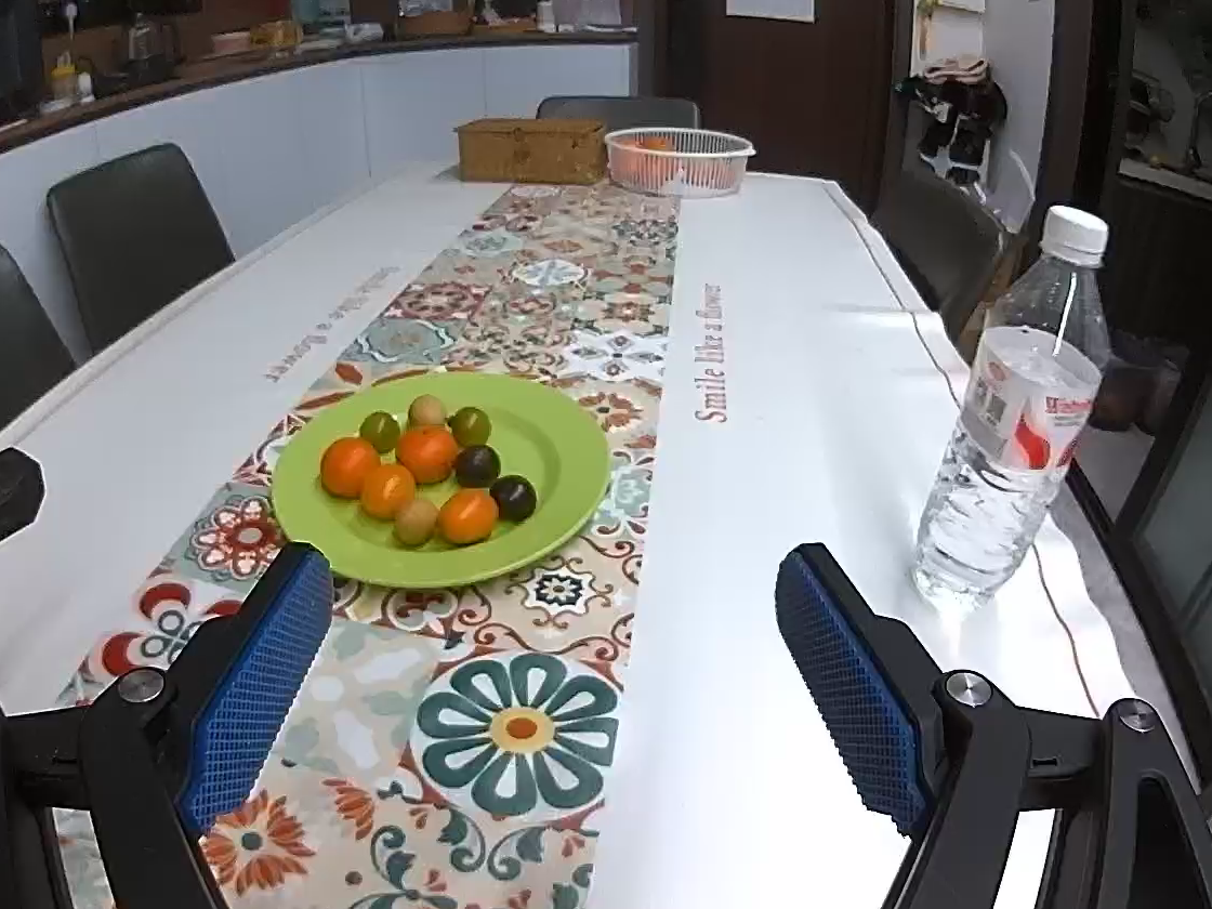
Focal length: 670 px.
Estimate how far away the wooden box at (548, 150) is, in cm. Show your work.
True span ≈ 25.8 cm
Opposite edges: (459, 150), (604, 151)
Span in pixels = sqrt((604 - 459)^2 + (151 - 150)^2) = 145 px
Depth = focal length * true span / span in pixels = 670 * 25.8 / 145 = 119.2 cm
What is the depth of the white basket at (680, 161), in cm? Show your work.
True span ≈ 23.0 cm
Opposite edges: (608, 159), (745, 164)
Span in pixels = sqrt((745 - 608)^2 + (164 - 159)^2) = 137 px
Depth = focal length * true span / span in pixels = 670 * 23.0 / 137 = 112.5 cm
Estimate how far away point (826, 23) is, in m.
2.077
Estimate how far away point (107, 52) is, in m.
1.356
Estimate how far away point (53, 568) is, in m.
0.339
